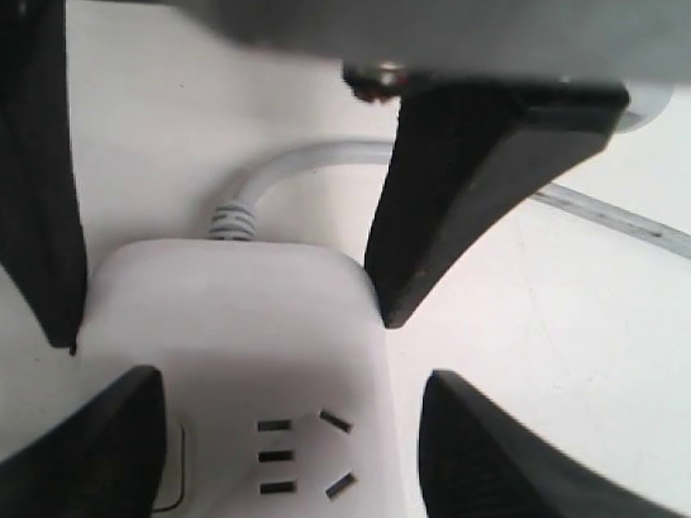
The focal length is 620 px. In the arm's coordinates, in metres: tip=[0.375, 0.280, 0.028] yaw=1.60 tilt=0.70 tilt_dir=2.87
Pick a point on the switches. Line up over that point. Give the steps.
Switches: pixel (175, 467)
Where the gripper would land: (275, 446)
Error right in the image ≈ -0.020 m
Error up in the image ≈ -0.004 m
Image right, in the arm's axes = (cos(yaw), sin(yaw)) = (cos(1.60), sin(1.60)) = (-0.029, 1.000)
Image up, in the arm's axes = (-sin(yaw), cos(yaw)) = (-1.000, -0.029)
Move = error right × image right + error up × image up = -0.020 × (-0.029, 1.000) + (-0.004) × (-1.000, -0.029) = (0.005, -0.020) m
Target = tip + move = (0.375, 0.280) + (0.005, -0.020) = (0.380, 0.260) m
Distance to move = √(0.005² + (-0.020)²) = 0.021 m
Lined up before moving (within 0.02 m)? 0.021 ≥ 0.02, so no
